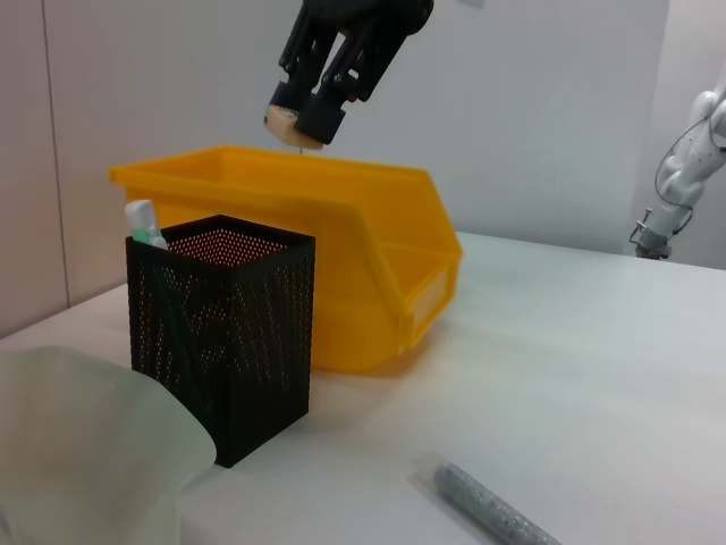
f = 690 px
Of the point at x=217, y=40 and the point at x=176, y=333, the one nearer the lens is the point at x=176, y=333.
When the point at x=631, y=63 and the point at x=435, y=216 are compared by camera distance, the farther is the point at x=631, y=63.
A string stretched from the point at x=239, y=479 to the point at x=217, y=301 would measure 0.092 metres.
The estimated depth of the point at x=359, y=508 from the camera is 0.330 metres.
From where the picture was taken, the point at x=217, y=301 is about 0.327 metres away.
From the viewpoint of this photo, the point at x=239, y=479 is 0.347 metres away.
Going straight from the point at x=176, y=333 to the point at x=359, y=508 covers 0.124 metres.
